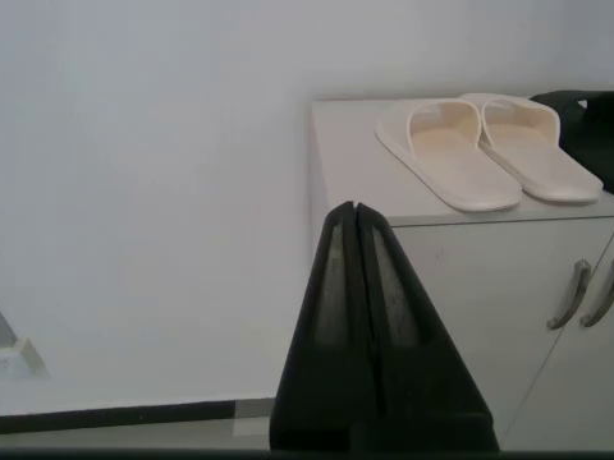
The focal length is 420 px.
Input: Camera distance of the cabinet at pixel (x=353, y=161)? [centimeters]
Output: 39 centimeters
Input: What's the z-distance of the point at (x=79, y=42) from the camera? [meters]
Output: 0.49 meters
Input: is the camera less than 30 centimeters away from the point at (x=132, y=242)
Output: no
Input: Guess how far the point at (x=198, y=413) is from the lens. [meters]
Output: 0.92 meters
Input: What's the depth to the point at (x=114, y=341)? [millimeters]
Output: 783 millimeters
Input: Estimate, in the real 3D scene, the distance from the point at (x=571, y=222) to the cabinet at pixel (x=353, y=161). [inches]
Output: 8 inches
